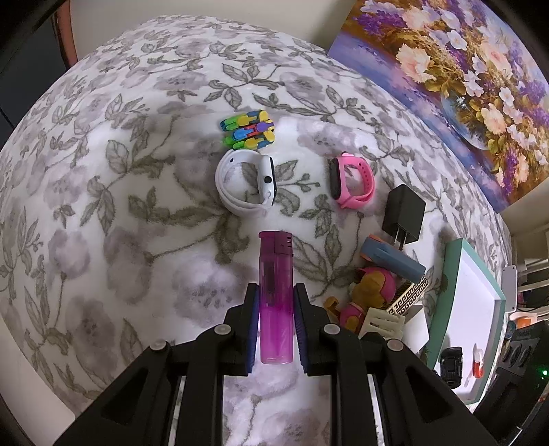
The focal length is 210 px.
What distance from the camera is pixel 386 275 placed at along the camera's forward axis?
15.5 cm

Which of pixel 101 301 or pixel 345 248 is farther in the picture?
pixel 345 248

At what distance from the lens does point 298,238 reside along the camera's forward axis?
181 mm

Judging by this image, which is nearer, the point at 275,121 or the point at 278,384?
the point at 278,384

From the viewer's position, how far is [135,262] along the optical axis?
0.145 m

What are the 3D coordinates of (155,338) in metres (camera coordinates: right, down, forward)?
(-0.093, 0.082, 0.134)

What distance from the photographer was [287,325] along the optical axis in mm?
112

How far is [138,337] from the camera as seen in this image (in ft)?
0.425

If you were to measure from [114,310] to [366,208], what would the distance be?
260 mm

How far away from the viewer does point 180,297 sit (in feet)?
0.484

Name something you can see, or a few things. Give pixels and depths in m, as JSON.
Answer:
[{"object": "purple lighter", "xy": [275, 302], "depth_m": 0.116}]

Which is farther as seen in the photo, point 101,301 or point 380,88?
point 380,88

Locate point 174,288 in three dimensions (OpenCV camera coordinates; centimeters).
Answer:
(-7.7, 4.1, 14.8)

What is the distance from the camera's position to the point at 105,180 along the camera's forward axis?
5.98 inches

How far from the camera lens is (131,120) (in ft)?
0.554

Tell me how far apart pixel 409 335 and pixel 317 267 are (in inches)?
4.61

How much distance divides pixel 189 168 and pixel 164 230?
0.199 ft

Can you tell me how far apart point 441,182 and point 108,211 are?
0.436 meters
